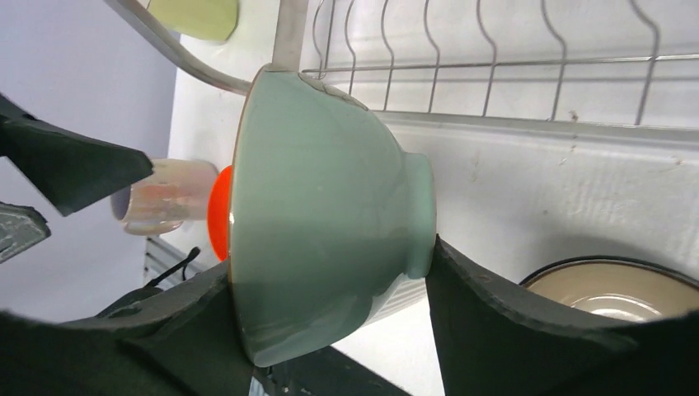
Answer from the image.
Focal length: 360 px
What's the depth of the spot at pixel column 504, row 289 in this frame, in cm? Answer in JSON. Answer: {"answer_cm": 8.9}
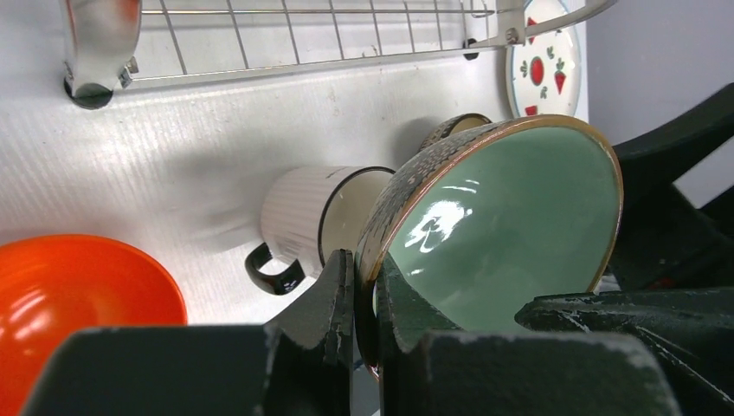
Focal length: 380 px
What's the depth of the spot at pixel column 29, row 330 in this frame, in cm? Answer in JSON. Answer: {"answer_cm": 19.9}
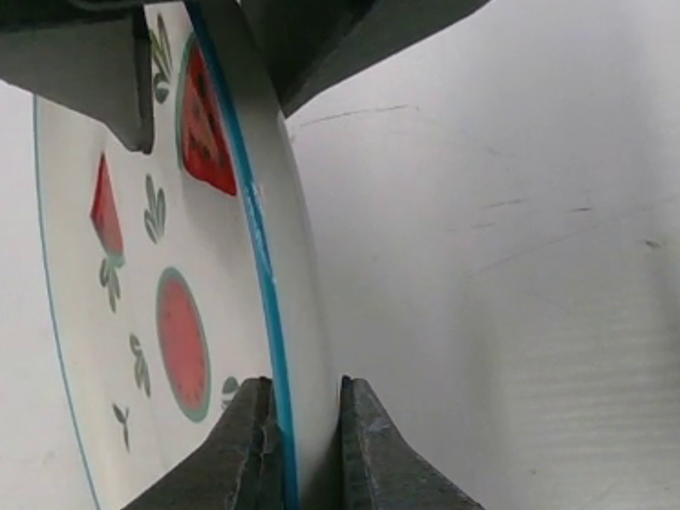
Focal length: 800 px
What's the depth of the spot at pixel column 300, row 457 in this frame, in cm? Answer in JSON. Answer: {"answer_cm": 10.8}
